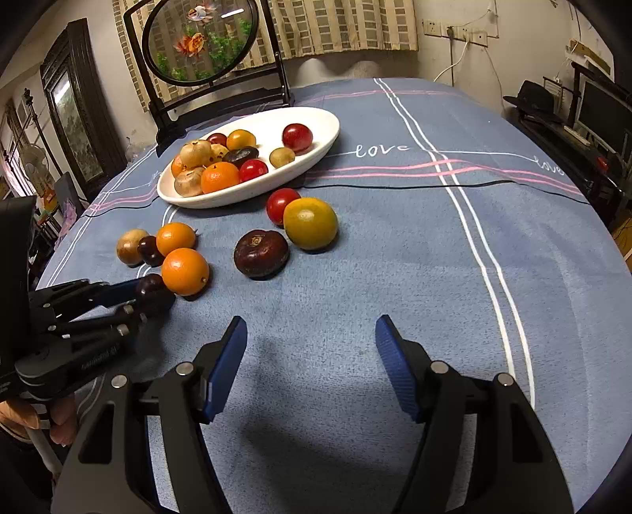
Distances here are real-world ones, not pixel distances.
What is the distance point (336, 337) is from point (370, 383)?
0.034m

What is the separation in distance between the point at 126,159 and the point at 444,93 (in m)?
1.765

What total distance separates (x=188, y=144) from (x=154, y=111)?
0.403 meters

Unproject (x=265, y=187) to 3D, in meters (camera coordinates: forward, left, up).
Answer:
(0.218, 0.044, 0.066)

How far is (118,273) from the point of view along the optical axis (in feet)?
0.704

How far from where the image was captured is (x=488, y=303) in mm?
124

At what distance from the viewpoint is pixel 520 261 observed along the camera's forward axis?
0.135m

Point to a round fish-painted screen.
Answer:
(200, 40)

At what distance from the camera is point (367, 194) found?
8.40 inches

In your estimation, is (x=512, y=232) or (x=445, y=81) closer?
(x=512, y=232)

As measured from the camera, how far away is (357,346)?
129 mm

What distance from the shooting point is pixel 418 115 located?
311 mm

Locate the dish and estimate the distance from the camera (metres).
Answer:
(316, 150), 0.221 metres

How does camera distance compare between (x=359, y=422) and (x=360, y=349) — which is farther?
(x=360, y=349)

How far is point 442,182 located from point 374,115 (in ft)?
0.669

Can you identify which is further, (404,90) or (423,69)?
(423,69)

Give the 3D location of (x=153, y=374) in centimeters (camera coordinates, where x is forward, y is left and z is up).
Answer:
(13.4, 11.6, -8.4)

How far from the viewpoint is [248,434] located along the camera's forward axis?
10.3 cm

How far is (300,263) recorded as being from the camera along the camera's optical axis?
17.7 cm

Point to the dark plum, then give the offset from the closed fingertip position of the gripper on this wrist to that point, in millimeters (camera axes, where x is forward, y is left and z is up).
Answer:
(149, 284), offset (36, 135, 15)
